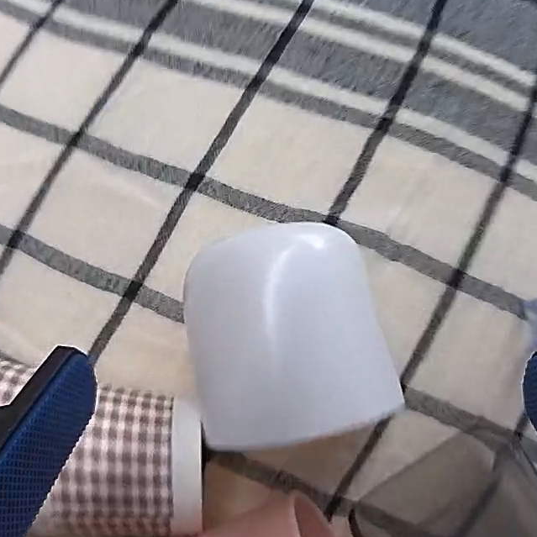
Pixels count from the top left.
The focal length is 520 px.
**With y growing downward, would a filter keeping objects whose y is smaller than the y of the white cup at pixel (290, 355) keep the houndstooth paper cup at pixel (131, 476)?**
no

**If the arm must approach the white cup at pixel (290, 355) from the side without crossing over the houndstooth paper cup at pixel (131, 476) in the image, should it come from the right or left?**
right

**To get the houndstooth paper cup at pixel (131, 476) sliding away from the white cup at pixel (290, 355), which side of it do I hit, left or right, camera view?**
right

